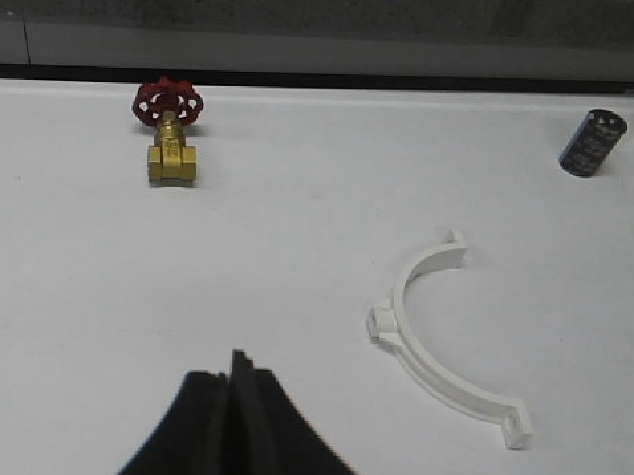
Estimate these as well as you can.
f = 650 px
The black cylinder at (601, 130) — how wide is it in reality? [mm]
That'd be about 27 mm.
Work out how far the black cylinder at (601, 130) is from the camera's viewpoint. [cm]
The depth is 48.9 cm.
